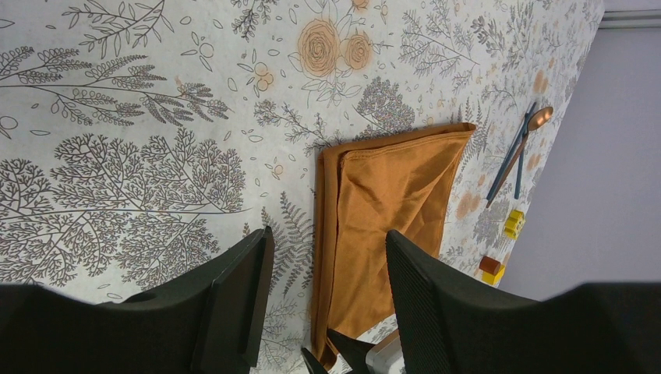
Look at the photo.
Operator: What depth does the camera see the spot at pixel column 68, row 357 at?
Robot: 4.0 centimetres
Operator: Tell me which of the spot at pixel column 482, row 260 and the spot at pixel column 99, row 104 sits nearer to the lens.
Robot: the spot at pixel column 99, row 104
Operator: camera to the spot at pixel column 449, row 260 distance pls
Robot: 54.3 centimetres
